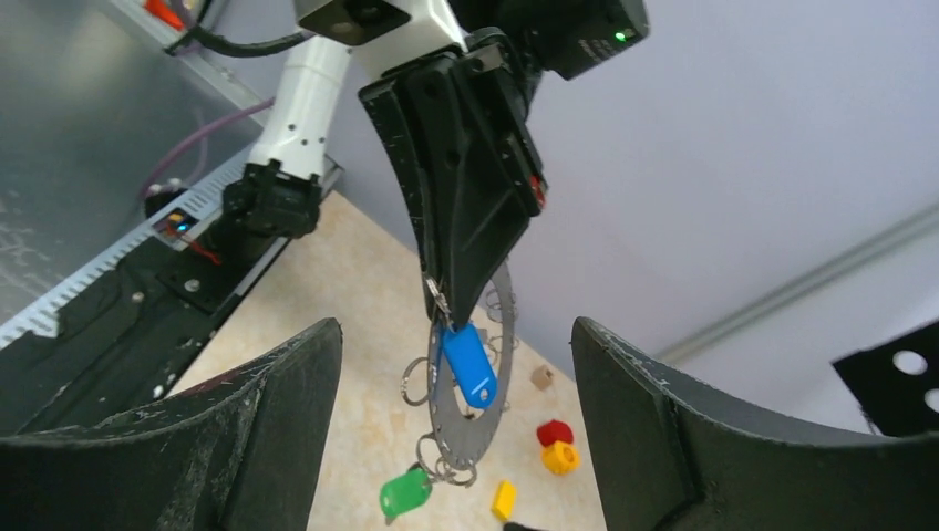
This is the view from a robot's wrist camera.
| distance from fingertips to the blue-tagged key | 89 millimetres. |
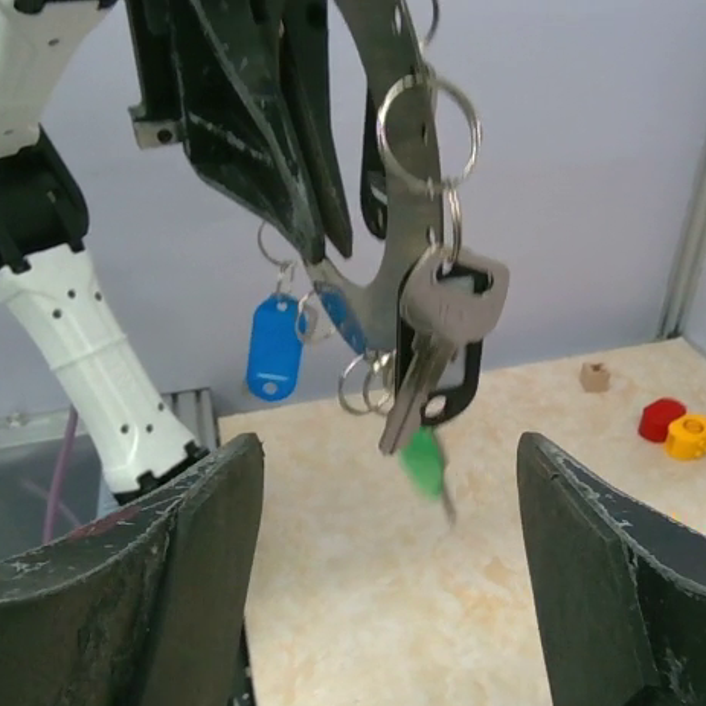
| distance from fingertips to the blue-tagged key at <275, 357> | 142 millimetres. |
